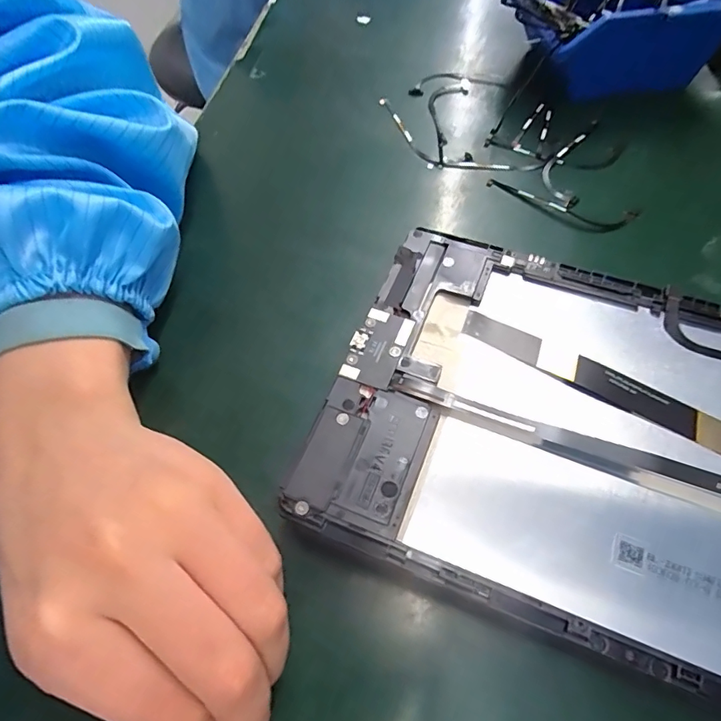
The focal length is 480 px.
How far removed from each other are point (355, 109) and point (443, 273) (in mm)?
192

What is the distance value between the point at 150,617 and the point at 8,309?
0.447ft

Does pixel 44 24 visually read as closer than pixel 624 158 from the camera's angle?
Yes

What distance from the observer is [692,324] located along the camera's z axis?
0.683ft

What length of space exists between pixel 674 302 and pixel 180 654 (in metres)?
0.22

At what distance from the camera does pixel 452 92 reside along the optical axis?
13.80 inches

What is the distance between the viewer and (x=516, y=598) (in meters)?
0.15

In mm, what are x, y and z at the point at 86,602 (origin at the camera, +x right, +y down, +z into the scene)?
(-67, 60, 119)

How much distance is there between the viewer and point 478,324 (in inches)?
8.35

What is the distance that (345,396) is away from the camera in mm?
193

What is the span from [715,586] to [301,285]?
20.9 centimetres

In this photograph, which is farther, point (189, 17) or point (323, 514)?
point (189, 17)

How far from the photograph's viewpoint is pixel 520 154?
0.31 metres

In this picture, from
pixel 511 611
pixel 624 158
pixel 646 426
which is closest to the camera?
pixel 511 611

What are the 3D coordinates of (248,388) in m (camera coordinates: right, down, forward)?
(-0.052, 0.013, 0.226)

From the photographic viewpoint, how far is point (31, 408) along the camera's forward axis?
0.550ft

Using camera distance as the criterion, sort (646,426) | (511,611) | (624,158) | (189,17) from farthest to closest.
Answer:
(189,17) → (624,158) → (646,426) → (511,611)

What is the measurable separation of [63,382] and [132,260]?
65mm

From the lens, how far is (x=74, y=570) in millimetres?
121

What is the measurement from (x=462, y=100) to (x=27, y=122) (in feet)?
0.88

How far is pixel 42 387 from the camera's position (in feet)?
0.57

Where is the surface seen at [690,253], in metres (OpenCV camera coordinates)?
(0.177, -0.057, 0.260)

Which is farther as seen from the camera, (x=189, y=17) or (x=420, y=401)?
(x=189, y=17)
